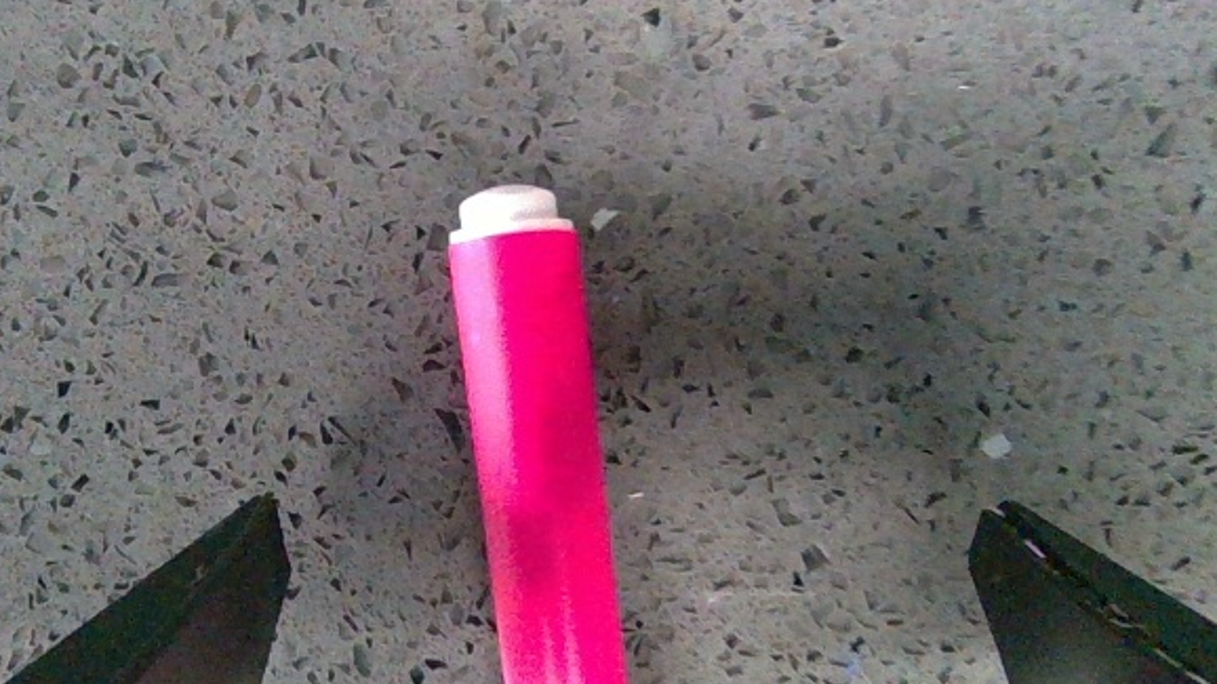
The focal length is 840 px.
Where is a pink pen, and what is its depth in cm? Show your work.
Location: (516, 278)
Edge pixels: (484, 518), (606, 504)
Size in the image = sqrt((606 - 484)**2 + (518 - 504)**2) = 123 px
Real size ~ 1.4 cm
Distance from the camera = focal length * real size / size in the image = 840 * 1.4 / 123 = 9.6 cm
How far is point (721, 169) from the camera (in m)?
0.10
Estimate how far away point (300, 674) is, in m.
0.11
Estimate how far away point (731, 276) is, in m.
0.11
